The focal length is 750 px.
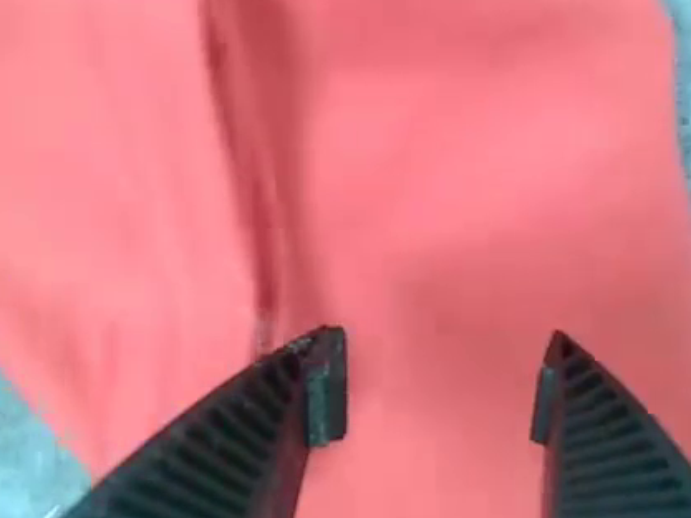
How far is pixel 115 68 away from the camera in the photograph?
144 mm

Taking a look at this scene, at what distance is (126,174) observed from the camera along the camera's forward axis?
0.500 feet

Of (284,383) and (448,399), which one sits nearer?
(284,383)

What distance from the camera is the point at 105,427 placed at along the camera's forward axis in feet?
0.579

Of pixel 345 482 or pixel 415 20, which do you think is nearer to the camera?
pixel 415 20

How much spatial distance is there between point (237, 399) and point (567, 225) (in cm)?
8.1

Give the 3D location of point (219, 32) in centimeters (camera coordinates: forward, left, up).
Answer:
(14.0, 2.3, 4.2)

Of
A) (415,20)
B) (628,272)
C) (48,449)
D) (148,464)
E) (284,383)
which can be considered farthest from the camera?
(48,449)

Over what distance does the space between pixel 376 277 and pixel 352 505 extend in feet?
0.183

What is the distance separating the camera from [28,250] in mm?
159

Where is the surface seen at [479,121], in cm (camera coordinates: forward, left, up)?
(14.6, -2.7, 2.7)

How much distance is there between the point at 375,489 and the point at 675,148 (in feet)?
0.332

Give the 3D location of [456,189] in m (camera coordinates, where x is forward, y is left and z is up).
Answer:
(0.152, -0.023, 0.014)

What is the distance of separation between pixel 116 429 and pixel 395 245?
0.077m

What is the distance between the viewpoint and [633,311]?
6.40 inches

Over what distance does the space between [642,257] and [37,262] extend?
12.7 cm

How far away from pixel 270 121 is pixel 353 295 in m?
0.041

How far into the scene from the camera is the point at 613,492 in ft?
0.295

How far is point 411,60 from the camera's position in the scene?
142 millimetres

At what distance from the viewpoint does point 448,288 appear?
161 mm

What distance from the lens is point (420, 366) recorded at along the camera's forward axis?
0.553 feet

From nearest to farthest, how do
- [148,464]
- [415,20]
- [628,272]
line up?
[148,464] < [415,20] < [628,272]
